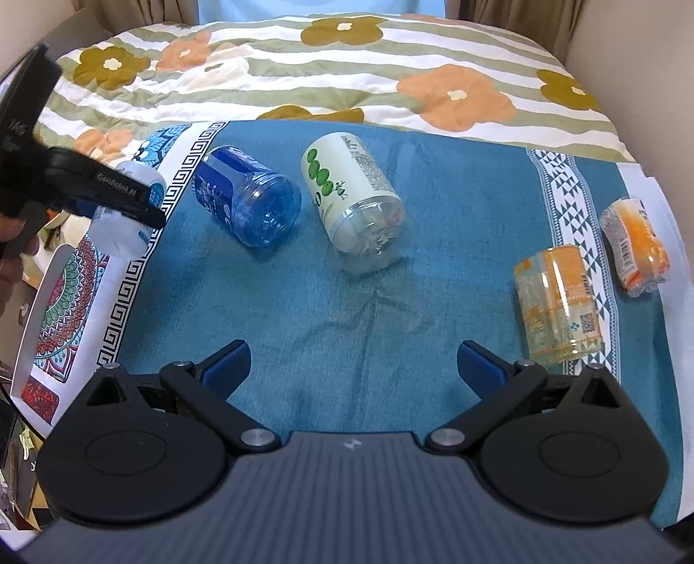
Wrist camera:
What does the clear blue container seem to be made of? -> It seems to be made of transparent plastic.
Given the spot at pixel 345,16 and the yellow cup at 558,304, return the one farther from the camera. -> The spot at pixel 345,16 is further.
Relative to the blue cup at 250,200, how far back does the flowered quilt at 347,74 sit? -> Approximately 48.8 cm.
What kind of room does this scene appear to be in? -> A bedroom
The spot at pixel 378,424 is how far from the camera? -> The camera is 21.1 cm from the spot at pixel 378,424.
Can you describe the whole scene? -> Several plastic containers in blue, white and green, and orange lie on a blue cloth with patterned borders, with a striped, flowered bed cover behind them. A black gripper fills the bottom of the view. On the left, a hand holds another black device next to a white container.
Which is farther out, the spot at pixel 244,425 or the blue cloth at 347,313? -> The more distant is the blue cloth at 347,313.
